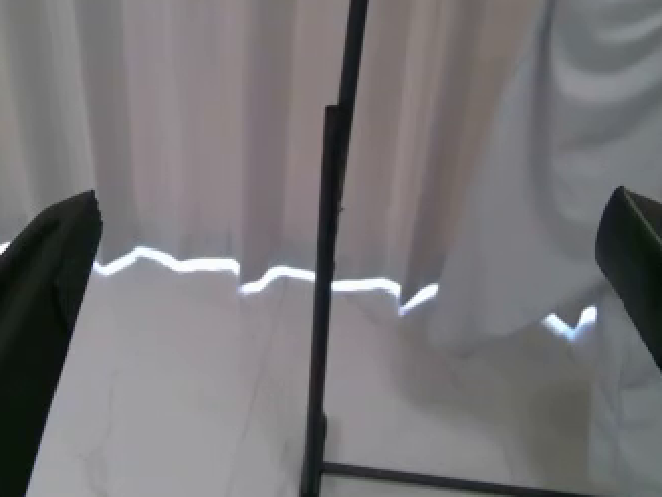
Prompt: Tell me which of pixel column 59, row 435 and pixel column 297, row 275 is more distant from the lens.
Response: pixel column 297, row 275

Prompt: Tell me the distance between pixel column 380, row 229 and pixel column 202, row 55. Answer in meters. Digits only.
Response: 0.61

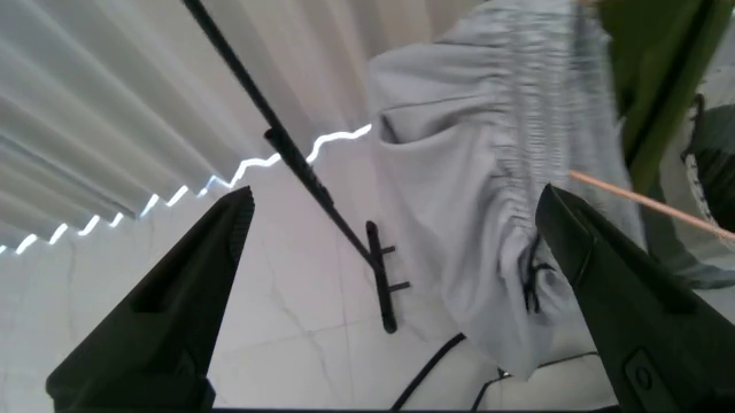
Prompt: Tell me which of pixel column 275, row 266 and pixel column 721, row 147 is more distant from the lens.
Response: pixel column 275, row 266

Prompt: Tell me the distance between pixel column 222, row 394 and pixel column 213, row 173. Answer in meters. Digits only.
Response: 0.95

